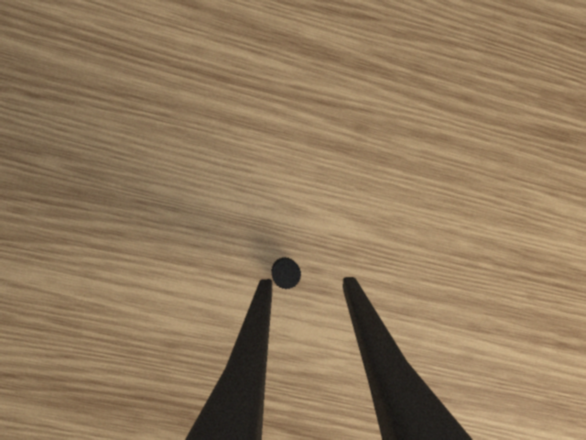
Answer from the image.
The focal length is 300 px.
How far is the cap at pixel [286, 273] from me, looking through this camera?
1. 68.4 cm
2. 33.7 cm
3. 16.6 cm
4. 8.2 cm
3
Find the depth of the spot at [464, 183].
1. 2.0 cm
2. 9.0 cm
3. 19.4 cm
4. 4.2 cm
3
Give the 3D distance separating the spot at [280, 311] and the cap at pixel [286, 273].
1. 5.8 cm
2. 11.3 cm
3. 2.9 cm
3
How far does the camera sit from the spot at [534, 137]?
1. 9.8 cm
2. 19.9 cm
2
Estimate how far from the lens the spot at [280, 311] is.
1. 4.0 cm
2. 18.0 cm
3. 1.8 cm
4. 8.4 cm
2
